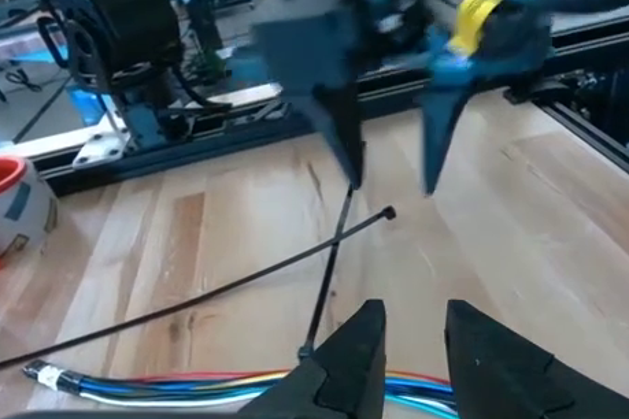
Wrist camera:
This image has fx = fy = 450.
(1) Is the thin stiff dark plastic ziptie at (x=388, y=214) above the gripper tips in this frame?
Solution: yes
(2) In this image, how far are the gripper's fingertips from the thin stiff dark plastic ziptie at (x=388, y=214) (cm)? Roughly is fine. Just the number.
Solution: 22
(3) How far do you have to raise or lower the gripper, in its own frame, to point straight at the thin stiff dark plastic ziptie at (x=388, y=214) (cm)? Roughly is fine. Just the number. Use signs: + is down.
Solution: 4
